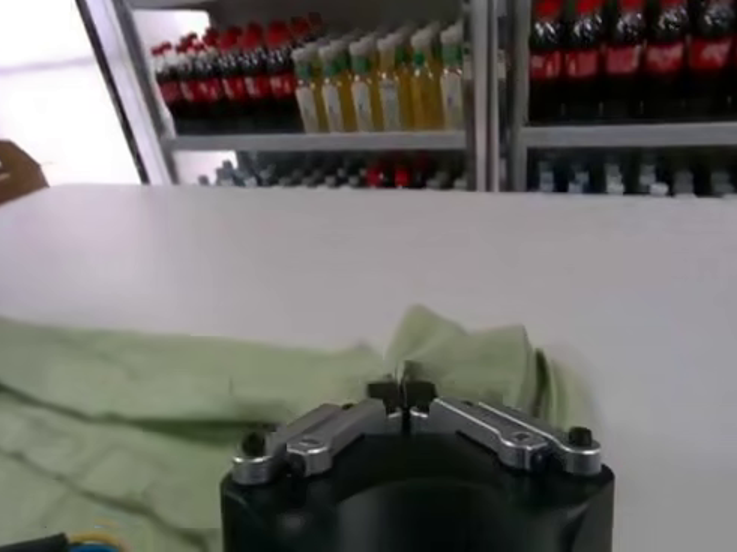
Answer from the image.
Depth check: is the shirt at (128, 405) in front of the point at (92, 348) from the camera's point of view? Return a boolean.
true
The point at (473, 354) or the point at (30, 389): which one is farther away from the camera?
the point at (30, 389)
what's the real distance the point at (473, 354) to the shirt at (128, 405)
approximately 23.4 cm
From the camera's point of view, which is nearer: the point at (598, 398) or the point at (159, 273)?
the point at (598, 398)
